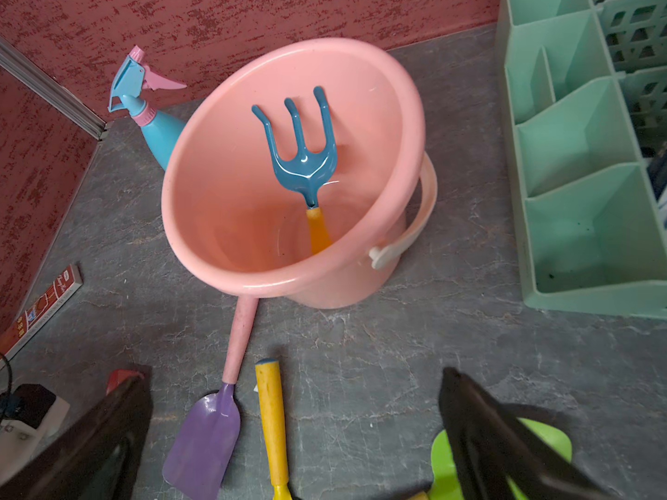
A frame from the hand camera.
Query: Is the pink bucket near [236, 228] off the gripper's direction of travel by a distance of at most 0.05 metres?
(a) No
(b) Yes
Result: (a)
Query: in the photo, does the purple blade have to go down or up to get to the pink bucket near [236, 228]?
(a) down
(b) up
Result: (b)
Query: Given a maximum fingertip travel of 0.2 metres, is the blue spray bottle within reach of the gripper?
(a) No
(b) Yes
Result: (a)
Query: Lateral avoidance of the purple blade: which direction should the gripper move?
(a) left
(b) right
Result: (b)
